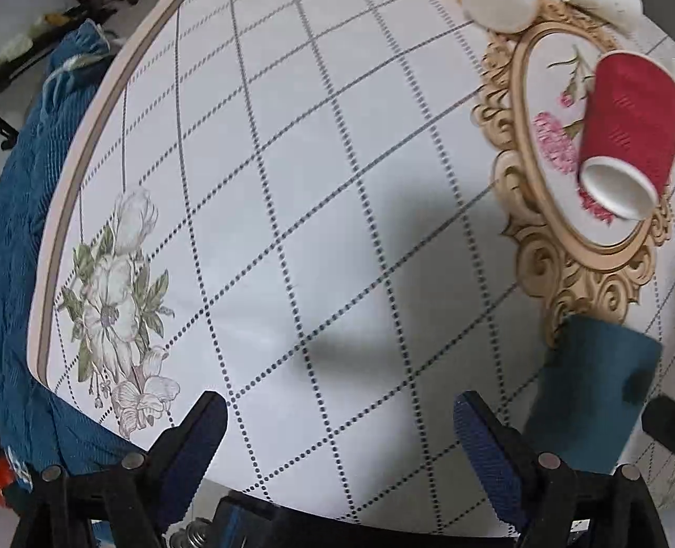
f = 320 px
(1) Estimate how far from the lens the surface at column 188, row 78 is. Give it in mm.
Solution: Somewhere near 226 mm.
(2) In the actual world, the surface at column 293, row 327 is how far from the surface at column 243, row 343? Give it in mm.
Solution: Looks like 38 mm.
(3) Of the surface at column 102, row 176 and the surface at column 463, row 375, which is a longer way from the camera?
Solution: Probably the surface at column 102, row 176.
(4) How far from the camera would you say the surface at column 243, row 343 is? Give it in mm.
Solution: Somewhere near 211 mm.
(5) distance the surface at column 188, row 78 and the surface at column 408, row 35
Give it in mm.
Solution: It comes to 192 mm.
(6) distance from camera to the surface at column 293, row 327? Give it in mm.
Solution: 209 mm or so.
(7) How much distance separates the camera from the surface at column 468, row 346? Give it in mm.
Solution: Maybe 200 mm.
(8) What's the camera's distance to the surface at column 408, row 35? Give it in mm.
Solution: The surface at column 408, row 35 sits about 212 mm away.
